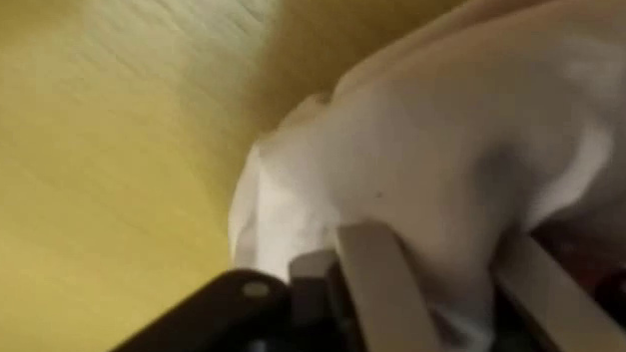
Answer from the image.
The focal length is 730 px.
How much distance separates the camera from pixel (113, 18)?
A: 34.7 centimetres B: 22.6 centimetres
B
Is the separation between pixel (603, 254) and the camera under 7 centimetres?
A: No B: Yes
A
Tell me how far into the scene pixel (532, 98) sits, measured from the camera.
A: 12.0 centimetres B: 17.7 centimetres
A
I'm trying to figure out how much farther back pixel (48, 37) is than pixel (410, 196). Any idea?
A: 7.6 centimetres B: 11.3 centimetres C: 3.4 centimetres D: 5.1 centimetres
B
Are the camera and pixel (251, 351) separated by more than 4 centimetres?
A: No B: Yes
B
